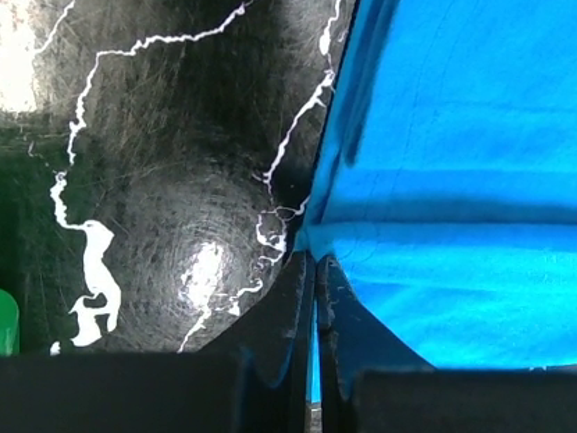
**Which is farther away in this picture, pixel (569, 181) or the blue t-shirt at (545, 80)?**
Pixel (569, 181) is further away.

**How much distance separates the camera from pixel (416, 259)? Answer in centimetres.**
That's 16.6 centimetres.

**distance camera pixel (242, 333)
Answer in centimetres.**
That's 9.0 centimetres.

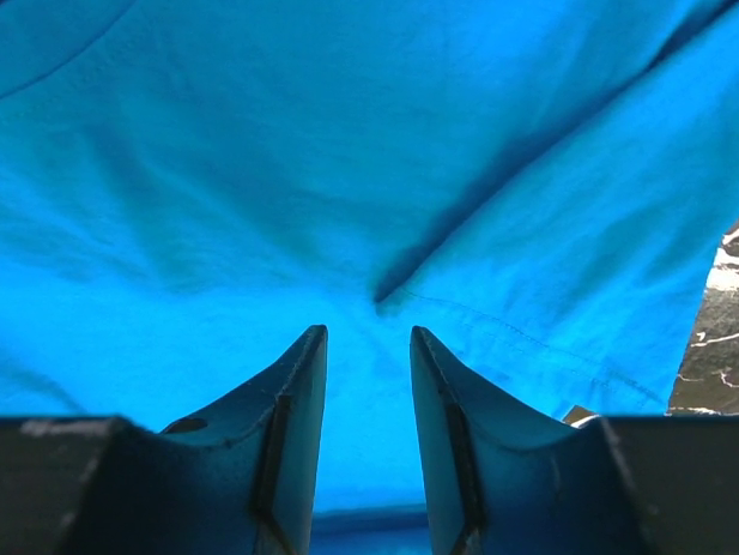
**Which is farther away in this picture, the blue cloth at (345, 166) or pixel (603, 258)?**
Pixel (603, 258) is further away.

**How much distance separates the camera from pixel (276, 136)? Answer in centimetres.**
That's 13.0 centimetres.

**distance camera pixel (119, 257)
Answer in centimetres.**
That's 15.6 centimetres.

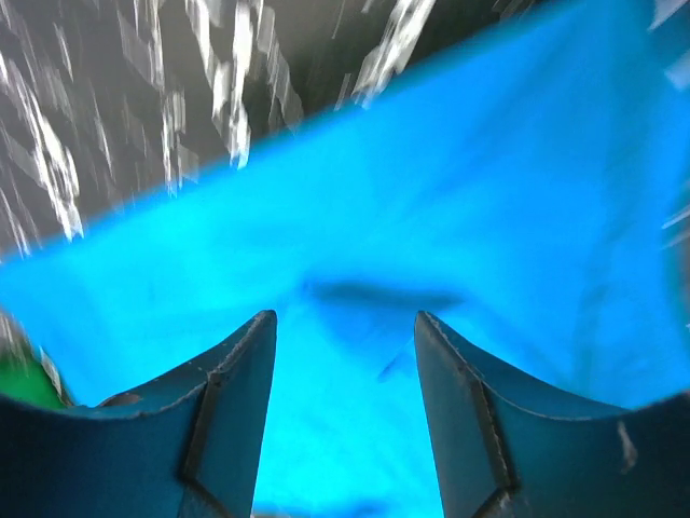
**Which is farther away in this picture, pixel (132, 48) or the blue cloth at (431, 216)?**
Pixel (132, 48) is further away.

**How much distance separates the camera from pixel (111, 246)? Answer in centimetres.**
That's 37.3 centimetres.

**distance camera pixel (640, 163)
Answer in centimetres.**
That's 18.7 centimetres.

